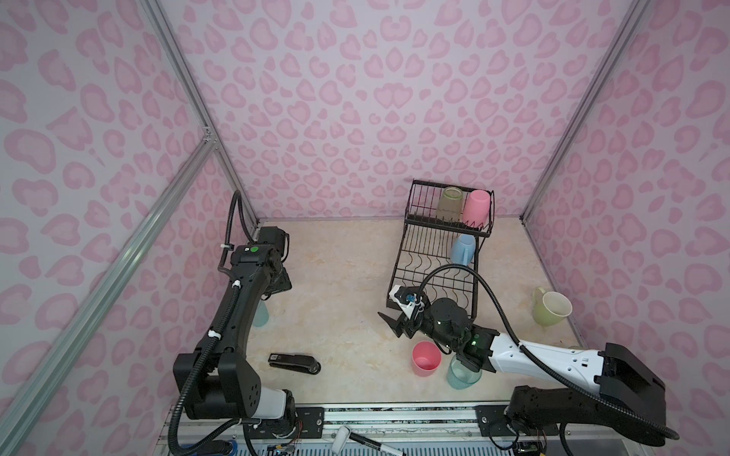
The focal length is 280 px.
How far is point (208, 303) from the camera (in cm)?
95.6
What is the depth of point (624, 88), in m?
0.778
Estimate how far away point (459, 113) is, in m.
0.929
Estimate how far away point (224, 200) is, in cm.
105.2
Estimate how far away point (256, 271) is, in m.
0.533
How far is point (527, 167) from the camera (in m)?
1.080
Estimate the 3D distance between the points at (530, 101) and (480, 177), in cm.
30.1
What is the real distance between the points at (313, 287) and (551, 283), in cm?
88.8
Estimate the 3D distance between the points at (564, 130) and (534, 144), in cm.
9.4
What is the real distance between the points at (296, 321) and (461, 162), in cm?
81.5
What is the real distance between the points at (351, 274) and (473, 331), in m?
0.528
